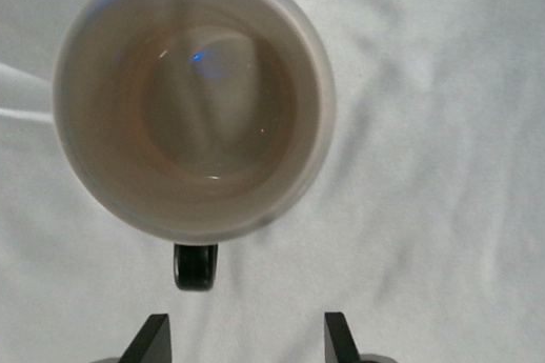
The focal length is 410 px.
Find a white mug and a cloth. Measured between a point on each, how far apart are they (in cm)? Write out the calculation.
White mug: at (195, 89), depth ~ 20.5 cm
Cloth: at (450, 223), depth ~ 24.0 cm
Offset in the image plane ~ 16.1 cm
Depth offset = 24.0 - 20.5 = 3.5 cm
Straight-line distance = sqrt(offset in the image plane**2 + depth offset**2) = sqrt(16.1**2 + 3.5**2) = 16.5 cm
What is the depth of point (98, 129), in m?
0.170
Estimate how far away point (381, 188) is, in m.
0.233
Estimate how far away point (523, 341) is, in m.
0.259
